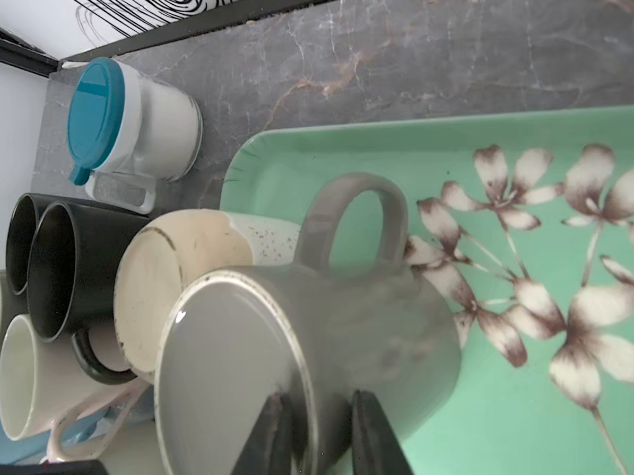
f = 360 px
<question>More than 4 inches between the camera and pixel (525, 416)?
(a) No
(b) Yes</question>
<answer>(b)</answer>
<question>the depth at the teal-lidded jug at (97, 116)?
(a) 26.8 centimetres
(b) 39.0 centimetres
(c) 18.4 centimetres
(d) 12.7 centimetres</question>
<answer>(a)</answer>
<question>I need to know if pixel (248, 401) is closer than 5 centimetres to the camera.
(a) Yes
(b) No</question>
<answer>(b)</answer>
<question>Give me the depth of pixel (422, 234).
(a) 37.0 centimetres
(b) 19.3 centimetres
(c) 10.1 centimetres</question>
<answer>(b)</answer>
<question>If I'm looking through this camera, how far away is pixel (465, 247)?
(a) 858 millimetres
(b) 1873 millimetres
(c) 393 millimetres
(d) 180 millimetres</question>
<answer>(d)</answer>
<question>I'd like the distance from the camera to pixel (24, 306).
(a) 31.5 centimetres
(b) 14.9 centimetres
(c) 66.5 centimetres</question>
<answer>(a)</answer>
